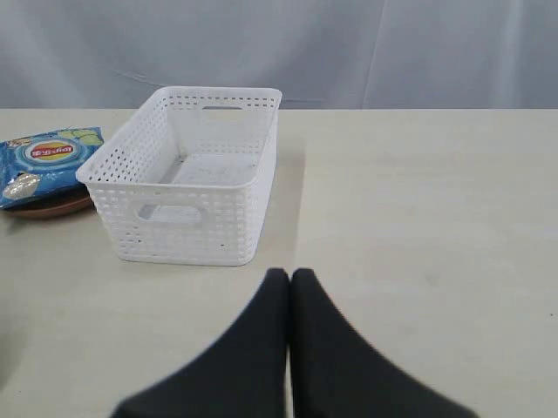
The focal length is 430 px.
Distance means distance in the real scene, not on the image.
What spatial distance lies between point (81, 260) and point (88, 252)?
0.011 metres

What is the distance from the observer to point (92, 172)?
35.8cm

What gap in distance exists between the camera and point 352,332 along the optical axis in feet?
0.272

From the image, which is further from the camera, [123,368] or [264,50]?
[264,50]

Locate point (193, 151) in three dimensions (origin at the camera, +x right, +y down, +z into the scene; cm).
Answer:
(-11.0, -5.1, 55.4)

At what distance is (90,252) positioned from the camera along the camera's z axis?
1.337 feet

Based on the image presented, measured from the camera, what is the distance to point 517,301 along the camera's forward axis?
34.6 cm

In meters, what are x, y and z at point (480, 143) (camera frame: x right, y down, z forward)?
(0.264, -0.063, 0.564)

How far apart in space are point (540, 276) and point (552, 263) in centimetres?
2.3

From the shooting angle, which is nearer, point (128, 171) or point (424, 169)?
point (128, 171)

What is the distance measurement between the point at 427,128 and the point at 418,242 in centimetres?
25.2

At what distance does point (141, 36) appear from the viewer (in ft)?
2.978

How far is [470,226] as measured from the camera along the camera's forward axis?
425 mm

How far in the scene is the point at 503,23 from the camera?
0.797 metres

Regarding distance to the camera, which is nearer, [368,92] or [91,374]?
[91,374]

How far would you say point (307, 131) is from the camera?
610 millimetres

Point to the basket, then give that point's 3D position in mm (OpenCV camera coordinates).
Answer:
(194,174), at (-100, -20, 514)

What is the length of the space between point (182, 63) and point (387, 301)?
29.76 inches
